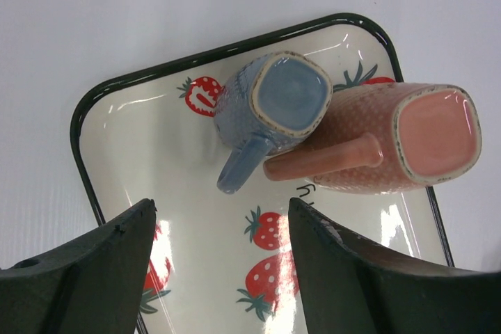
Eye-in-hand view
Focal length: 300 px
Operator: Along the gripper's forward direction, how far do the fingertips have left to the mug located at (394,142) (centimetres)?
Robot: 2.5 cm
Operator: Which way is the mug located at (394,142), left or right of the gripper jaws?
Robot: Right
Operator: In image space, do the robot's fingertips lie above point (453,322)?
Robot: Yes
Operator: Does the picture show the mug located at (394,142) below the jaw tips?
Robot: No
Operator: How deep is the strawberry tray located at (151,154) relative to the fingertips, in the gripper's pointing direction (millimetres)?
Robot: 77 mm
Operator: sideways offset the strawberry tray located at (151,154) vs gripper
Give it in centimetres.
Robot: 5.5 cm to the left
